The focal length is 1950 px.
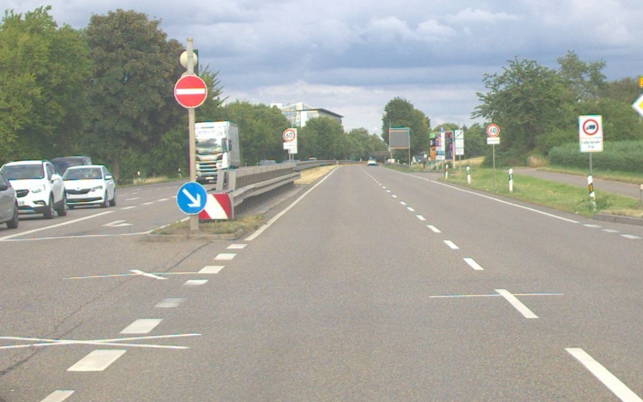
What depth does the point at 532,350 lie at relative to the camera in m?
15.3

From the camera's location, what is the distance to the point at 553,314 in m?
19.1

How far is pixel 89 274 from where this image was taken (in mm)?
26032

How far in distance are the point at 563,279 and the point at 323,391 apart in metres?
11.9

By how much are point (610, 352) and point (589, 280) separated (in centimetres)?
907

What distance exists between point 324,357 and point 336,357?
0.10 meters

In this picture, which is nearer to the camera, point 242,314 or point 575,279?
point 242,314

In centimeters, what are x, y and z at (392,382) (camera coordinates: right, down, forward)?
(48, 123, 1332)

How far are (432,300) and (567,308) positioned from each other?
1.67m

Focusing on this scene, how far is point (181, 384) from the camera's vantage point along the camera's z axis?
43.2ft

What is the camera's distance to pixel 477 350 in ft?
50.6

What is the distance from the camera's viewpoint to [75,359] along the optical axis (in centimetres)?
1491

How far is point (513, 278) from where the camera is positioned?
81.0ft

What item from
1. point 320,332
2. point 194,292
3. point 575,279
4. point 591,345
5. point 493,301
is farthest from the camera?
point 575,279

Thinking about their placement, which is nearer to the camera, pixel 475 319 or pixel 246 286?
pixel 475 319

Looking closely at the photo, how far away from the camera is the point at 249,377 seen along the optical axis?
13.6 meters

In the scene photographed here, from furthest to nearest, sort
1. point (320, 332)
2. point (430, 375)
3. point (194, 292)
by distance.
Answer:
1. point (194, 292)
2. point (320, 332)
3. point (430, 375)

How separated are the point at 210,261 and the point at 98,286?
4.76 metres

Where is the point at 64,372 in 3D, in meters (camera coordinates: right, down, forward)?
(-1.82, 1.20, 13.94)

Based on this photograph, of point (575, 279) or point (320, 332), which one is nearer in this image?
point (320, 332)

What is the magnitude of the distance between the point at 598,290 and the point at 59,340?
8.00 m

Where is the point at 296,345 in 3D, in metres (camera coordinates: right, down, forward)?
(-0.20, 1.16, 15.89)

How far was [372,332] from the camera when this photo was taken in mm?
17061
